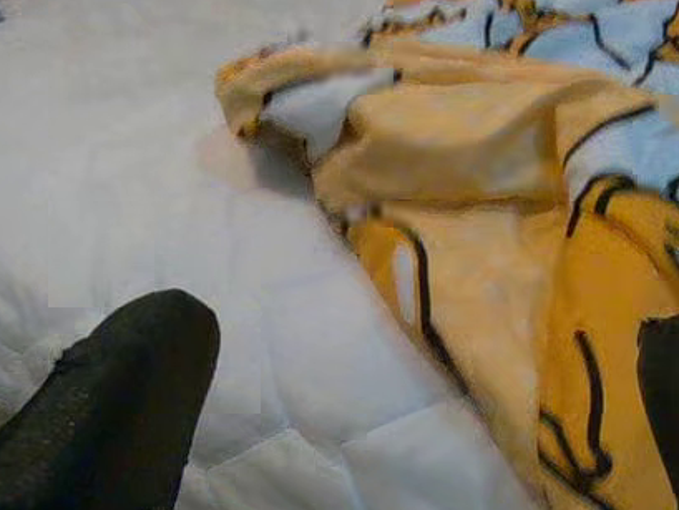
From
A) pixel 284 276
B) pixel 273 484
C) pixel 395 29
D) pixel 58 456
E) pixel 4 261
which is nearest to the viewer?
pixel 58 456

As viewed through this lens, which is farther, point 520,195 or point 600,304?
point 520,195

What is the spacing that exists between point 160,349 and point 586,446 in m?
0.23

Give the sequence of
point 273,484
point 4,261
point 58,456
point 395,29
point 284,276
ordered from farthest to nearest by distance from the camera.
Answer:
point 395,29
point 4,261
point 284,276
point 273,484
point 58,456

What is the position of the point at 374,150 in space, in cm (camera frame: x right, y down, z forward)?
(2.1, -6.1, 40.7)

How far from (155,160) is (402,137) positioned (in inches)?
10.97

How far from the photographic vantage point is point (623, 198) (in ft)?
1.03

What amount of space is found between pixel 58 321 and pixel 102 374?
1.480 ft

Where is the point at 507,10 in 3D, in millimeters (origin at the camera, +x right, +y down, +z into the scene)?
(154, -223, 625)

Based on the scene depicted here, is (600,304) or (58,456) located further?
(600,304)

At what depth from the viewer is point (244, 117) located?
49.1 centimetres

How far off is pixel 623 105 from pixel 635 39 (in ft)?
0.83

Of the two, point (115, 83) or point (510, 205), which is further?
point (115, 83)

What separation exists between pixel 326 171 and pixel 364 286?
8.8 cm

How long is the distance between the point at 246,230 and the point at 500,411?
244mm

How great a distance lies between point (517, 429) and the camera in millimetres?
295

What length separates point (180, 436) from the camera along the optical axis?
8.8 centimetres

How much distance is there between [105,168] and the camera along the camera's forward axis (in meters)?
0.60

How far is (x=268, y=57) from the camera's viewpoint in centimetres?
49.4

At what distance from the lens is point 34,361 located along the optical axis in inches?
19.49

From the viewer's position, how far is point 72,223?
545 millimetres

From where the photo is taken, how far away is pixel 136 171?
58.5 centimetres

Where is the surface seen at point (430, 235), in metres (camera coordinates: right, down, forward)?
(0.052, -0.010, 0.383)
